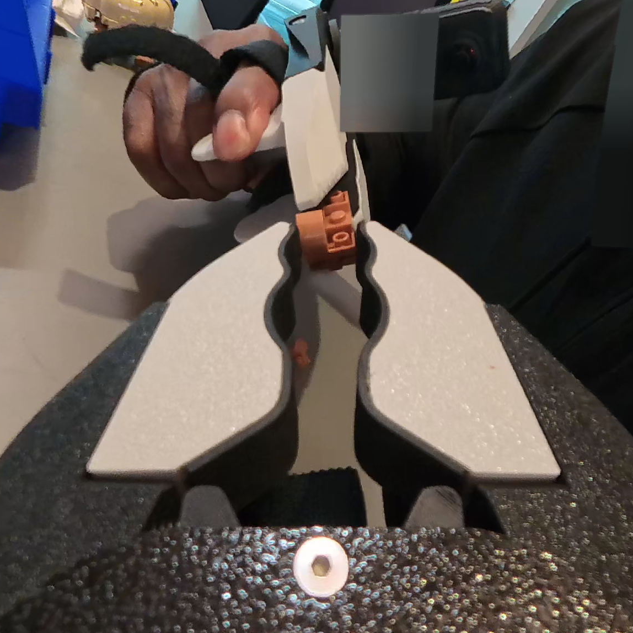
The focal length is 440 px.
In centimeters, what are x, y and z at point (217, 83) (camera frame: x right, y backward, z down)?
(-4.2, -17.9, -10.0)

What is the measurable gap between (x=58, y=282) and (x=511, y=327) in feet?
0.69

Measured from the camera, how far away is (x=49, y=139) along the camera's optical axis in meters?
0.28

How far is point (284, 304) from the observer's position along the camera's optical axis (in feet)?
0.34

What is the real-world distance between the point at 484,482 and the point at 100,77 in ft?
1.44

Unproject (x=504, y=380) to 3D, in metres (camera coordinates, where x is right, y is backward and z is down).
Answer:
(0.032, -0.078, 0.010)

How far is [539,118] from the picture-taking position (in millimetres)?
314

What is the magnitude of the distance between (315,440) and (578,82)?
0.966 ft

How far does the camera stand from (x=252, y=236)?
0.691 feet

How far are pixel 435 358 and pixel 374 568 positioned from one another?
0.127 ft

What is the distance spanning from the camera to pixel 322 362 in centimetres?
26.8

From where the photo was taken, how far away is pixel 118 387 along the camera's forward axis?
0.08 metres

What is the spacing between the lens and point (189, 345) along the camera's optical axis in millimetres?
85

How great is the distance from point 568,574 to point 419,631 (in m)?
0.02

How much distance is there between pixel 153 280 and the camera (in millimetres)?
248

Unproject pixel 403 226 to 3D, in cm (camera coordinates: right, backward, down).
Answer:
(8.9, -44.4, -9.4)

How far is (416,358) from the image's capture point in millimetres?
82
